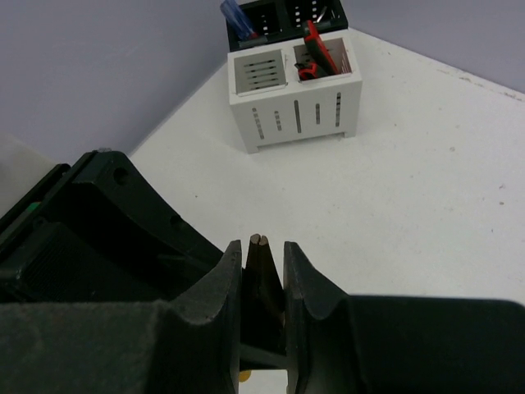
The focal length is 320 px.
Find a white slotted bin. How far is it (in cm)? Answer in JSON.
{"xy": [277, 108], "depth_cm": 46.8}
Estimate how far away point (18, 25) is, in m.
0.417
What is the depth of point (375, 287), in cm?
44.5
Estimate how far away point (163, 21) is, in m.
0.569
